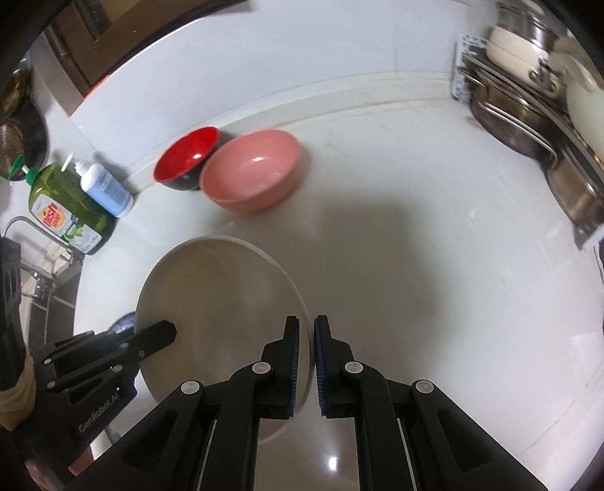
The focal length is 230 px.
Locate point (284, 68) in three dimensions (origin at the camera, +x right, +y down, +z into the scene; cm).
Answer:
(-3.4, -30.3, 27.5)

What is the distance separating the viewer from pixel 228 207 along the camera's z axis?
0.246m

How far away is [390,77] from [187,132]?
1.247 feet

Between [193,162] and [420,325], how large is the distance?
1.295 ft

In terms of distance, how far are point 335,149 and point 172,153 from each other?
26.4cm

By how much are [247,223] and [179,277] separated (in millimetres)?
147

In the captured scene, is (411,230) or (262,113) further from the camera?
(262,113)

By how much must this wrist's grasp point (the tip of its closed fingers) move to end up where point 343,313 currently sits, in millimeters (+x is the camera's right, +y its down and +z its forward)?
(34, 13, 81)

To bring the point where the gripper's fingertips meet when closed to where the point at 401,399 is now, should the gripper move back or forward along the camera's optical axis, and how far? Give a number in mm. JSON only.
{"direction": "back", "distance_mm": 67}

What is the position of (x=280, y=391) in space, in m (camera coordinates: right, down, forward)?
(-0.008, 0.044, 0.069)

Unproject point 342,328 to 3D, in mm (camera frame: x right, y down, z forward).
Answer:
(34, 62, 204)

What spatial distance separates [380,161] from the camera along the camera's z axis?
28.2cm

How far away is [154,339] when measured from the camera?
124mm

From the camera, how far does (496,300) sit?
178 mm

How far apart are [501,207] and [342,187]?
0.716 feet

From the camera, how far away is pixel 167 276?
140mm

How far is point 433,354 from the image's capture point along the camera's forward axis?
0.575 feet

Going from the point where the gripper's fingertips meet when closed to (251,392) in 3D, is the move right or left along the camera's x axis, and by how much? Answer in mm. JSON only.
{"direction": "left", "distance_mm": 18}

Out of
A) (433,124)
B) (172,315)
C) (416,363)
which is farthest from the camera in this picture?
(433,124)

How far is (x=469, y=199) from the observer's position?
0.761ft

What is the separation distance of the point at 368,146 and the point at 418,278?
202 mm

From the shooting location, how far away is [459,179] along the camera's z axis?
0.247m

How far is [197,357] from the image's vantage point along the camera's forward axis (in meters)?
0.151

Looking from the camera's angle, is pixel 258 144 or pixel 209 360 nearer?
pixel 209 360

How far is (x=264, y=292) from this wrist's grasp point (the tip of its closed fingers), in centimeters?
4.0

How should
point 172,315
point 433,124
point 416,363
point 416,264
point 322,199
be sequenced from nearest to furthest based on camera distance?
point 172,315
point 416,363
point 416,264
point 322,199
point 433,124

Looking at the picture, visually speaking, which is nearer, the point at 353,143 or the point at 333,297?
the point at 333,297
